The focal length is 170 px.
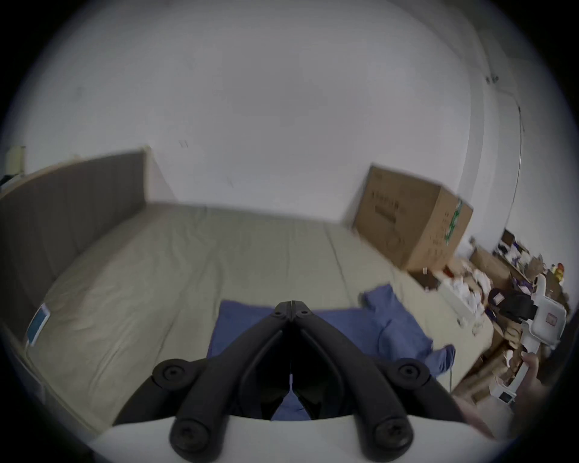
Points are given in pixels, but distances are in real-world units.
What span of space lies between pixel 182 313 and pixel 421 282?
3.313 feet

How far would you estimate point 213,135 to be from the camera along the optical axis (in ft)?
2.75

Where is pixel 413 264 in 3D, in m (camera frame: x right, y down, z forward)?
(0.647, 0.169, 0.739)

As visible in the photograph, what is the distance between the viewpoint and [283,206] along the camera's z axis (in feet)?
3.66

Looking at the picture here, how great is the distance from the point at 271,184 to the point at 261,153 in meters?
0.20

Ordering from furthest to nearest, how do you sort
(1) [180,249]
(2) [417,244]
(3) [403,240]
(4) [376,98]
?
(4) [376,98] > (3) [403,240] > (2) [417,244] > (1) [180,249]

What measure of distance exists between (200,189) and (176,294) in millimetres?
766

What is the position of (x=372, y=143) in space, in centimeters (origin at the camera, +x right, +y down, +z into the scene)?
(58.5, -63.0, 101.6)

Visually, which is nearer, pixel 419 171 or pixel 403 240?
pixel 403 240

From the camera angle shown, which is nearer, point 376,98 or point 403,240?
point 403,240

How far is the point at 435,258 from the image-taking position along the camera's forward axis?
2.503 ft

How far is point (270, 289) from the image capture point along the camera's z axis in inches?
19.70

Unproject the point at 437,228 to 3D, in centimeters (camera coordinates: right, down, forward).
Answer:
(74.7, -2.1, 65.6)

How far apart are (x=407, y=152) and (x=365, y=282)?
114.6 centimetres

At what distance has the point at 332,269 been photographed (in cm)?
66.3

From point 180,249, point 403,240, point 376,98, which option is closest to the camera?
point 180,249

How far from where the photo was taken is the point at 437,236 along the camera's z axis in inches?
26.81

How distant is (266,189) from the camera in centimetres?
104.6

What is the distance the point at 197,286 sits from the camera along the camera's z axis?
0.43 meters

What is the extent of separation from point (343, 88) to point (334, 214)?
896mm

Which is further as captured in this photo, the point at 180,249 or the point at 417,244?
the point at 417,244

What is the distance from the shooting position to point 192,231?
701 mm

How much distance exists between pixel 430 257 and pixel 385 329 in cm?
63.2
